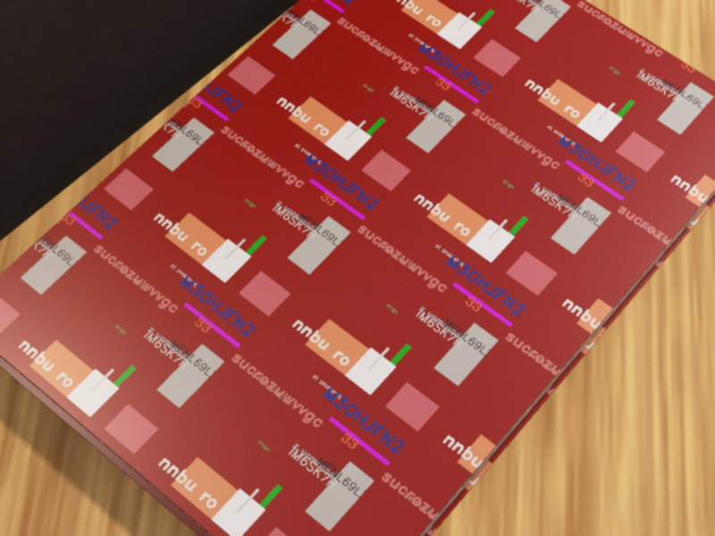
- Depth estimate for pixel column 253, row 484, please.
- 37.9 cm
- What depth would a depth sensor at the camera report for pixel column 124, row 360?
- 39.6 cm
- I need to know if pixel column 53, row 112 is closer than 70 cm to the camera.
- yes
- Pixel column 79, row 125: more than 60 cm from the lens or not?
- no
